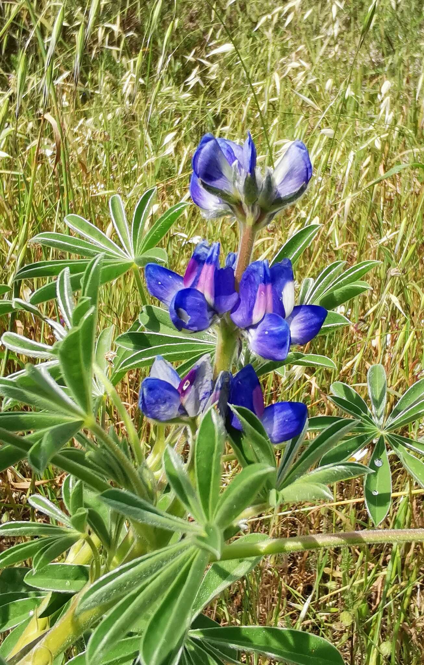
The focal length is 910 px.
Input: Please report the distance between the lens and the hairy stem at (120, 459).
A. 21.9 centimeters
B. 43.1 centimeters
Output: A
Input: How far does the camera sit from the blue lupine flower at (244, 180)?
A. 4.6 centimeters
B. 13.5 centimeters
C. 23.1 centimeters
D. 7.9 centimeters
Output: C
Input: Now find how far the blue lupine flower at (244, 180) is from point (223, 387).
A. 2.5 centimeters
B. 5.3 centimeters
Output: B
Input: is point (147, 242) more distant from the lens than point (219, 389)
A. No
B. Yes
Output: B
